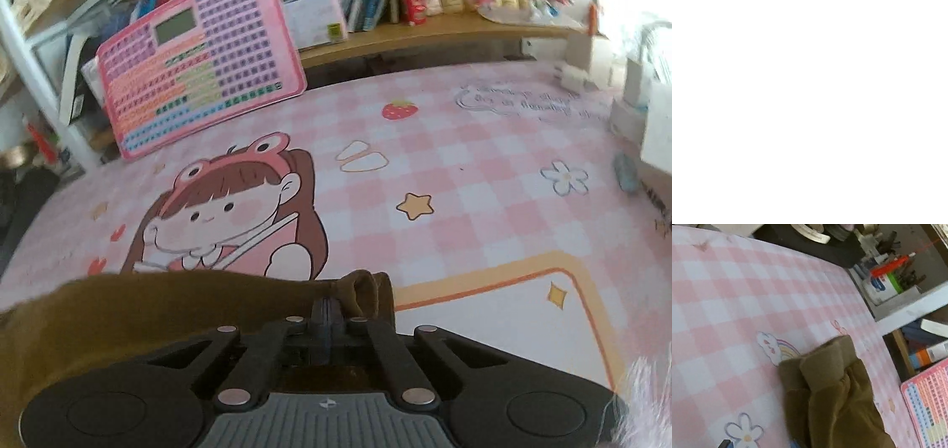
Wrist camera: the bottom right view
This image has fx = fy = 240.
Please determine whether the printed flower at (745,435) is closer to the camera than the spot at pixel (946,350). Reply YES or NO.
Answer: YES
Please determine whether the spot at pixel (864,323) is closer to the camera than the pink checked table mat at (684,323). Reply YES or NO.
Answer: NO
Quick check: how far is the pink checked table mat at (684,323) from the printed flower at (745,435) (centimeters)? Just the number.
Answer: 10.6
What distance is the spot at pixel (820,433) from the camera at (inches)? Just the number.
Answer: 7.9
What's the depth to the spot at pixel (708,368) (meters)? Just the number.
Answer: 0.183
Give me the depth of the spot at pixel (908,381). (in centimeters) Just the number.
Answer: 58.5
